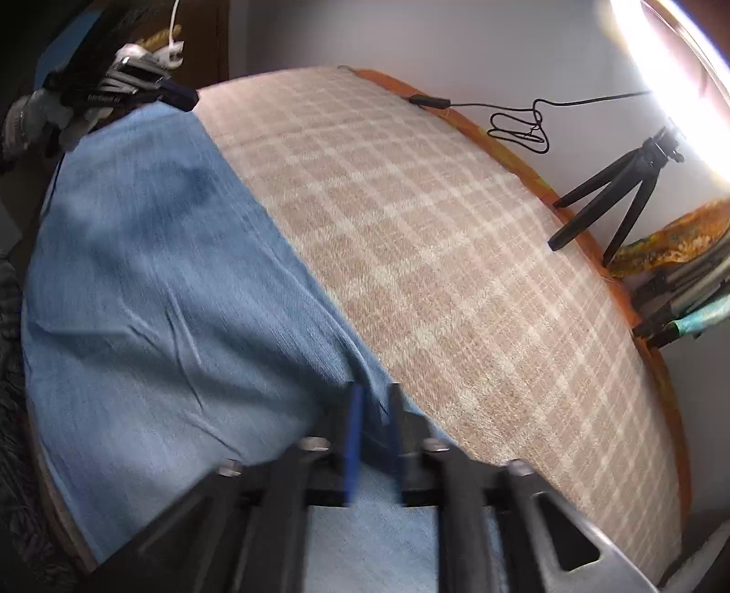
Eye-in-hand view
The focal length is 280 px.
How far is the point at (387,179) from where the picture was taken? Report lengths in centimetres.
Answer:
23
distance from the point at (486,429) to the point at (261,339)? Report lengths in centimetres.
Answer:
14
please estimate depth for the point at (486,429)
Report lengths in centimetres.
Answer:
15
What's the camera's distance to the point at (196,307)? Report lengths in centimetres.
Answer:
13
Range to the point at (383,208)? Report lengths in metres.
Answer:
0.21
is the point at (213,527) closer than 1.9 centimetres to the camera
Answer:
no
